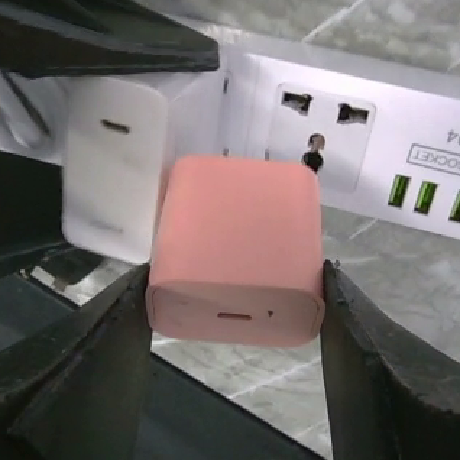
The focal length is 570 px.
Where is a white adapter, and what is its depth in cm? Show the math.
Position in the image: (428, 152)
Edges: (366, 215), (400, 65)
Size in the image = √((400 − 366)² + (215 − 65)²) = 154 px
True size ≈ 5.4 cm
Depth = focal length × true size ÷ size in the image = 570 × 5.4 ÷ 154 = 20.0 cm
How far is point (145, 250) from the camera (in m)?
0.166
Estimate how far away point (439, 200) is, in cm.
19.8
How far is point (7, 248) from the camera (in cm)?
16.3
